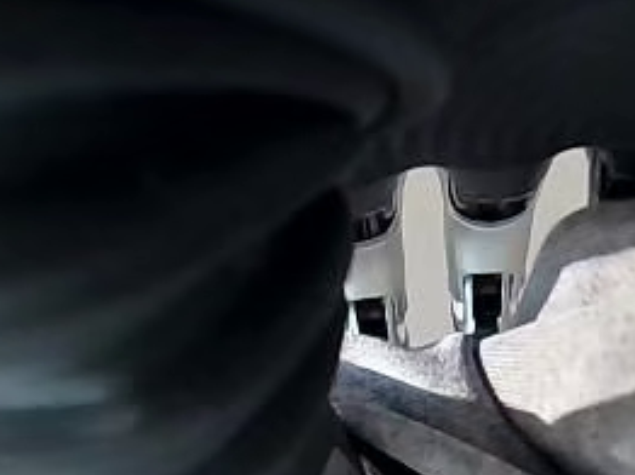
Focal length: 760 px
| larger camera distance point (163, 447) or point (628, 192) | point (628, 192) |
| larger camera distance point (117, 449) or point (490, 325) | point (490, 325) |
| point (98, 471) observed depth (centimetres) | 7.2 |
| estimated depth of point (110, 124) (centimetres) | 5.9 |
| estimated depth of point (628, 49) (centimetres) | 8.7 |
